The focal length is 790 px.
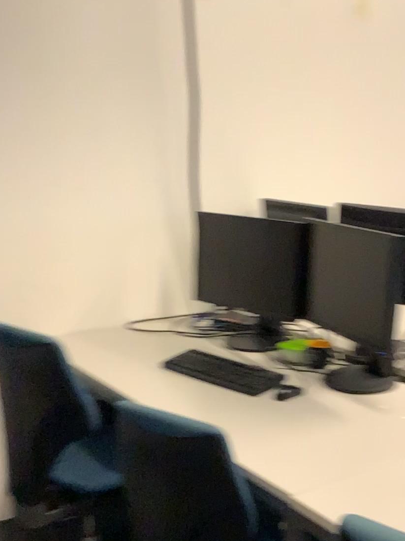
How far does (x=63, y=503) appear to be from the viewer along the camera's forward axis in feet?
8.32

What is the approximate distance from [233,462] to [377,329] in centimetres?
70

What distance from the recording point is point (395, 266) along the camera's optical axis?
7.66 ft

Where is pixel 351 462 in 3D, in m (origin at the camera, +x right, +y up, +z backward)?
(0.38, -0.49, -1.99)

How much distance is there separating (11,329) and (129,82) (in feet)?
3.95

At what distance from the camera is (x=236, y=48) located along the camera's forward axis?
343 cm

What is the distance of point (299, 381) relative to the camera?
8.43 ft

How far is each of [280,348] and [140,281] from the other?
2.58ft

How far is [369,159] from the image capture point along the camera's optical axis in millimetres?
3945

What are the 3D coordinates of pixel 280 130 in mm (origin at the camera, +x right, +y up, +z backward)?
(361, 642, -3629)

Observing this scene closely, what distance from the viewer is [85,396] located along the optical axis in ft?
7.91

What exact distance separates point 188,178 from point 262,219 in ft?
1.62

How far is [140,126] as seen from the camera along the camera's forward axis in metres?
3.24

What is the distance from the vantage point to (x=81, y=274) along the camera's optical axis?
10.5ft

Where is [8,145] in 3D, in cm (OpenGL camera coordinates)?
(-72, 46, -296)

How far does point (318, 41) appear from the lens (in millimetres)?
3643
